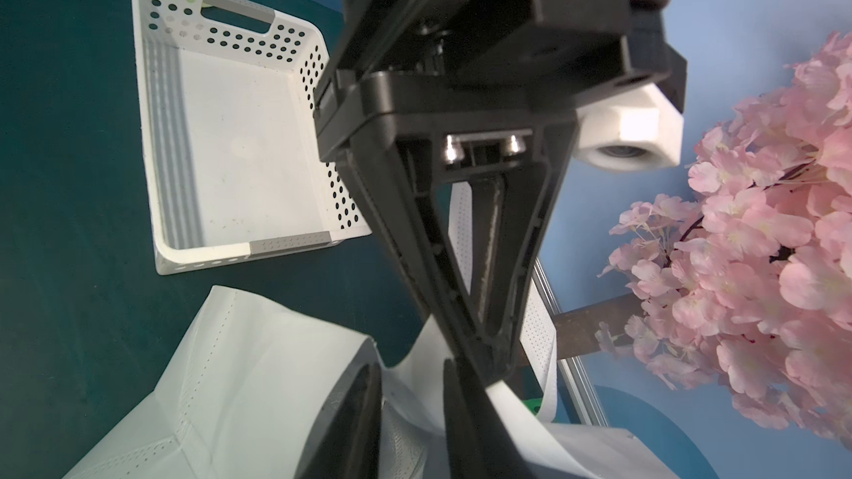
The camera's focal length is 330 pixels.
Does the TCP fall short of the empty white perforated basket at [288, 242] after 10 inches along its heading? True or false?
false
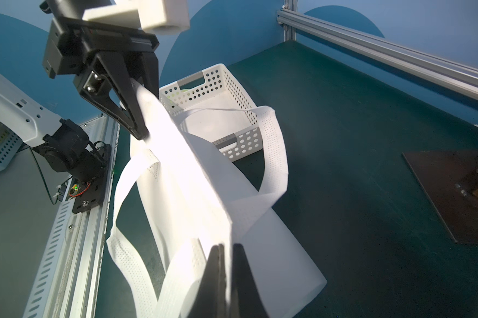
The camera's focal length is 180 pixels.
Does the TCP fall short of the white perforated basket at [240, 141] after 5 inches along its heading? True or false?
true
